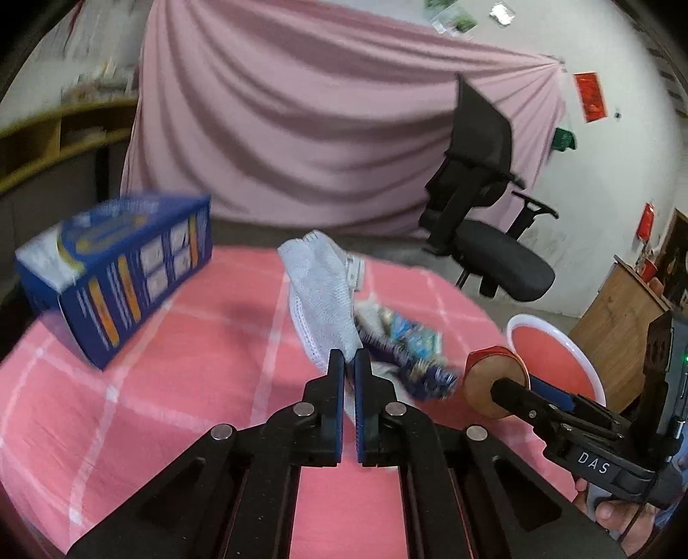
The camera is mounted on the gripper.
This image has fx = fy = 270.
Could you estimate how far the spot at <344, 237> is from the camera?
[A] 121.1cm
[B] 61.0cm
[A]

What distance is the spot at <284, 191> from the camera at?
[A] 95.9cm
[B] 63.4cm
[A]

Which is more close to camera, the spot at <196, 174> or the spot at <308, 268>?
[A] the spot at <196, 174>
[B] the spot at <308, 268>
[B]

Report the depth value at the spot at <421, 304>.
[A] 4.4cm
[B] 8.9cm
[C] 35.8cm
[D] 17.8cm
[C]

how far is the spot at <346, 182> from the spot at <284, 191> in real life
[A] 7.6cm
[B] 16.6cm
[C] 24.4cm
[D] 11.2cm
[C]

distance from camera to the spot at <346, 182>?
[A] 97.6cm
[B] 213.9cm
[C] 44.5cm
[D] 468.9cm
[A]

